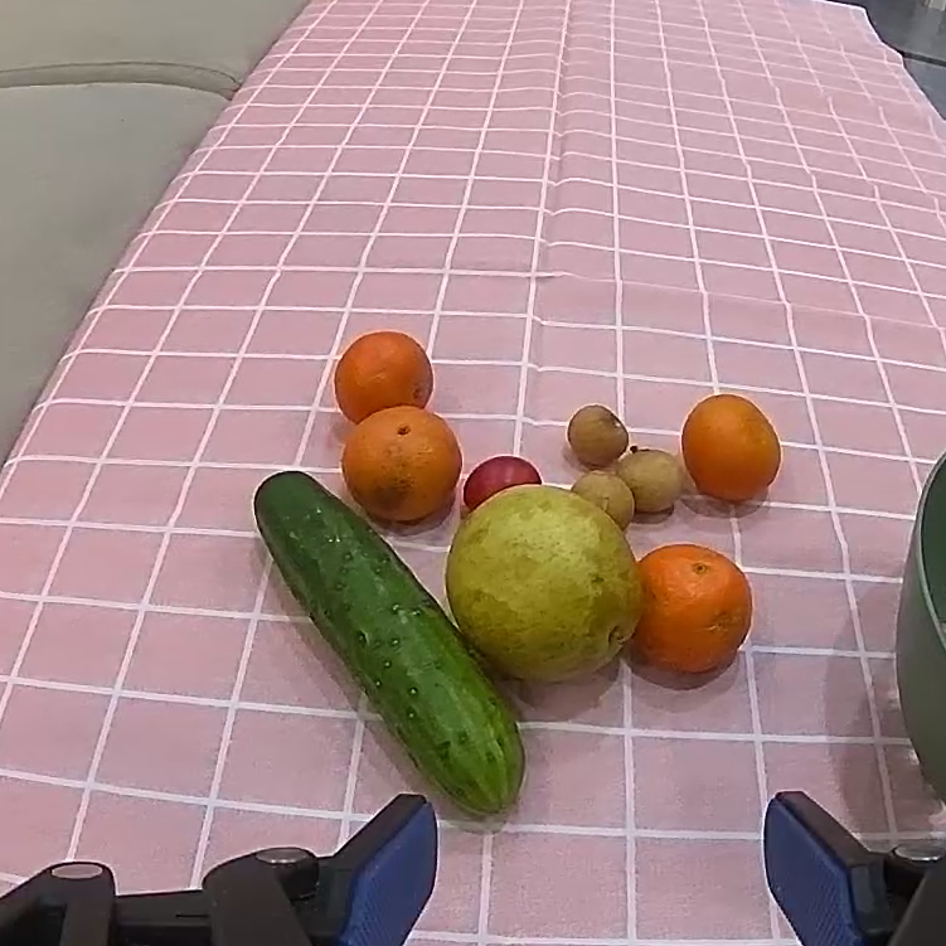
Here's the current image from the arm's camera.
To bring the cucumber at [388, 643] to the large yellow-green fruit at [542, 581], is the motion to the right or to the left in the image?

right

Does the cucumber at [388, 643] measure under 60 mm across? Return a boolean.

True

